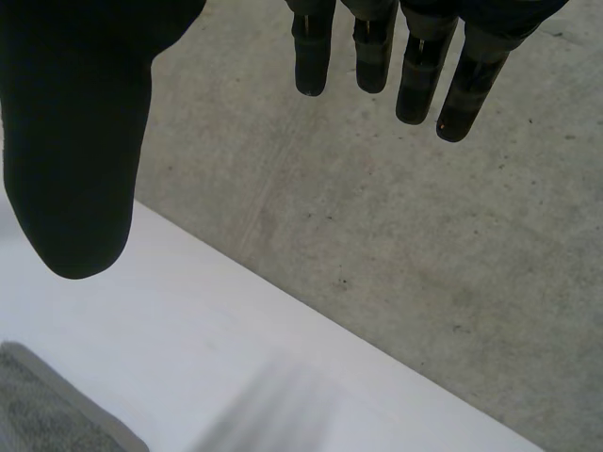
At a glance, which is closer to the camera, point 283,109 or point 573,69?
point 573,69

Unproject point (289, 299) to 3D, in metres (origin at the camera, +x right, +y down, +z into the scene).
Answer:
(-0.015, 0.140, 0.677)

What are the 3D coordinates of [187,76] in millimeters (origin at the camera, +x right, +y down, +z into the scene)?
(-215, -285, 720)

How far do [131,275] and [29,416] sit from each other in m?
0.272

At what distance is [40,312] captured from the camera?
40.1 cm

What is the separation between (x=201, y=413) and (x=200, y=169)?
0.485 meters

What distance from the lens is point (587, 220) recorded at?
538 mm

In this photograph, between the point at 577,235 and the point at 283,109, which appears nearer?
the point at 577,235

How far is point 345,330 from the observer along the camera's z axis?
66.6cm

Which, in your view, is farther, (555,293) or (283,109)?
(283,109)

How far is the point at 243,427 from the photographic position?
0.372m

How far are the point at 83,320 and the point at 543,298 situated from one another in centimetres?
64.0

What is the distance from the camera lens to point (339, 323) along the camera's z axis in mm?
679

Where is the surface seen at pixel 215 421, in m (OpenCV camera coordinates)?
(-0.082, 0.195, 0.363)

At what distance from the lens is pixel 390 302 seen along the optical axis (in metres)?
0.646

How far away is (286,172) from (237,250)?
0.596 feet

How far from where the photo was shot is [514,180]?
1.845 feet

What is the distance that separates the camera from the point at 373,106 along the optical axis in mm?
616

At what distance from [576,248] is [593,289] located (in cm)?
6.7

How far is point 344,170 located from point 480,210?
22.8 cm

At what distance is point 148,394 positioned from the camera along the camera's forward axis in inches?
14.12
